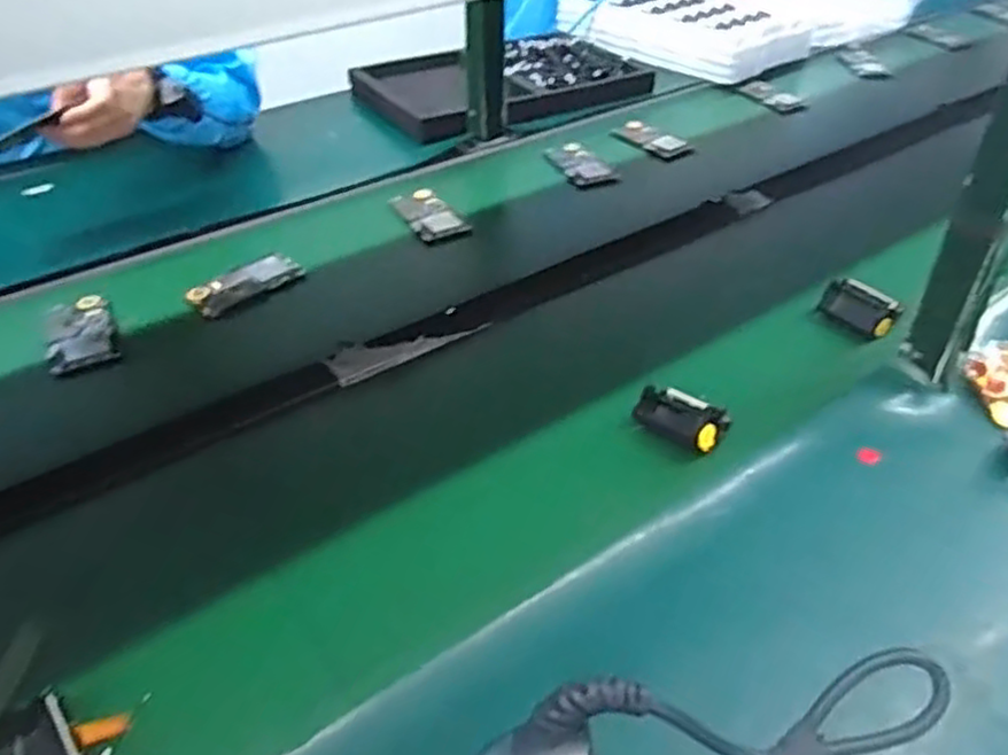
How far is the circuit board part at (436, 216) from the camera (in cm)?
102.5
